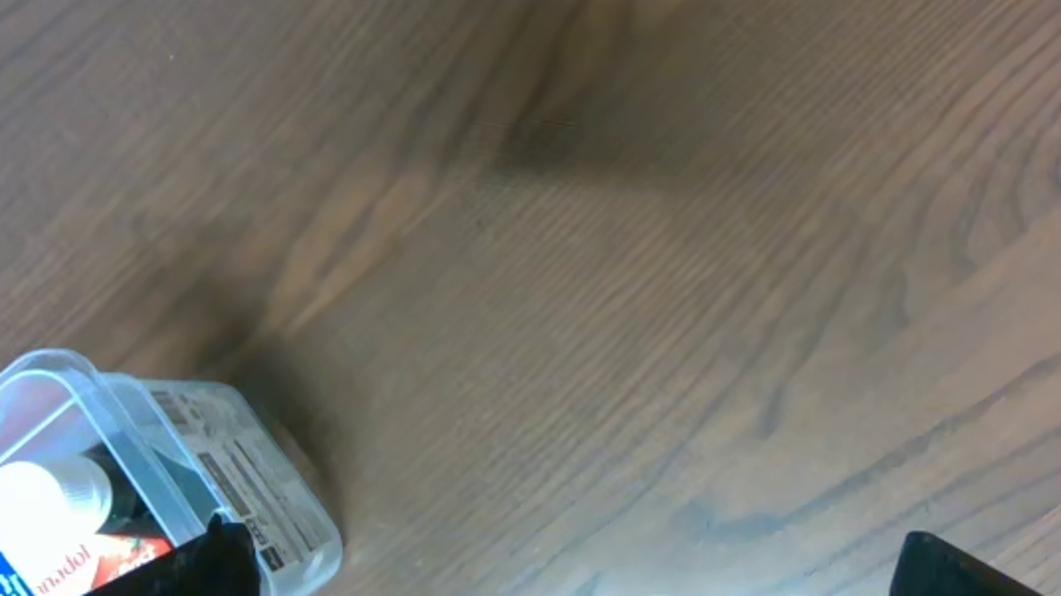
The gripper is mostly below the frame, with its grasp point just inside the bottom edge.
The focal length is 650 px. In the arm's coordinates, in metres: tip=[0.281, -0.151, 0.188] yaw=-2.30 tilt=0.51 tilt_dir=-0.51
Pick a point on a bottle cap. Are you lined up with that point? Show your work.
Bottle cap: pixel (46, 499)
Where the gripper would land: (628, 455)
Gap right in the picture ≈ -0.177 m
Gap up in the picture ≈ -0.006 m
Picture right, in the arm's axes = (cos(yaw), sin(yaw)) = (cos(-2.30), sin(-2.30)) = (-0.666, -0.746)
Picture up, in the arm's axes = (-sin(yaw), cos(yaw)) = (0.746, -0.666)
Move = gap right × picture right + gap up × picture up = -0.177 × (-0.666, -0.746) + (-0.006) × (0.746, -0.666) = (0.113, 0.136) m
New position = tip + move = (0.281, -0.151) + (0.113, 0.136) = (0.394, -0.015) m
Distance to move = √(0.113² + 0.136²) = 0.177 m
Lined up (within 0.02 m)? 0.177 ≥ 0.02, so no
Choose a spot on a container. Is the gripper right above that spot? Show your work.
Container: pixel (181, 434)
Where the gripper would land: (628, 455)
Gap right in the picture ≈ -0.168 m
Gap up in the picture ≈ 0.011 m
Picture right, in the arm's axes = (cos(yaw), sin(yaw)) = (cos(-2.30), sin(-2.30)) = (-0.666, -0.746)
Picture up, in the arm's axes = (-sin(yaw), cos(yaw)) = (0.746, -0.666)
Move = gap right × picture right + gap up × picture up = -0.168 × (-0.666, -0.746) + 0.011 × (0.746, -0.666) = (0.120, 0.118) m
New position = tip + move = (0.281, -0.151) + (0.120, 0.118) = (0.401, -0.033) m
Distance to move = √(0.120² + 0.118²) = 0.168 m
Lined up (within 0.02 m)? 0.168 ≥ 0.02, so no
